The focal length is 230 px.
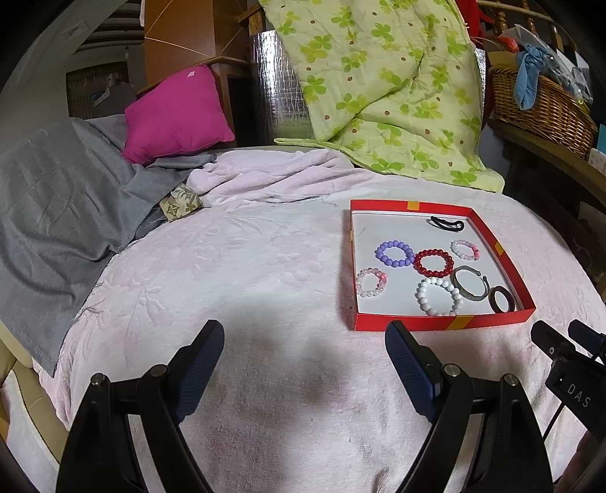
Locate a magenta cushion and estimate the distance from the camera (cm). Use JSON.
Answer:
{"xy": [176, 114], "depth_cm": 55.5}

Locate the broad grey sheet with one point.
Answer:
[49,212]

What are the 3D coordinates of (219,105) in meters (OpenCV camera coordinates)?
(-0.285, -0.531, 0.634)

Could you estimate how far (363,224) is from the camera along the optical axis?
399 mm

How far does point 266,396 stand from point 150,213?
52.2cm

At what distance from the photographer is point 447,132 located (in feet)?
2.108

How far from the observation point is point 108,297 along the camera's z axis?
1.028 feet

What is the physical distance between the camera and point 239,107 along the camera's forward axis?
0.802 metres

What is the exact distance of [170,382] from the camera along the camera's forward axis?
0.064 meters

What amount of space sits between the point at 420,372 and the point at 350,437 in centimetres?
14.3

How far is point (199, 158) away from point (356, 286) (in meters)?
0.604

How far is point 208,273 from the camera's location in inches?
13.34

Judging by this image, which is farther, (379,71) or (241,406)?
(379,71)

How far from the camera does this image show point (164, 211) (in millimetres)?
511

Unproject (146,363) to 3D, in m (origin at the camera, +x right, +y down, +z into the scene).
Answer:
(-0.194, 0.127, 0.220)

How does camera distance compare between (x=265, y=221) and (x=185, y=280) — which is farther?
(x=265, y=221)

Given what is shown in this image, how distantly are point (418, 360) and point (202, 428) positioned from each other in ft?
0.688

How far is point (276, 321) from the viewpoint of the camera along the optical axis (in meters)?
0.265

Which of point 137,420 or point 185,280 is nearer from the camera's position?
point 137,420
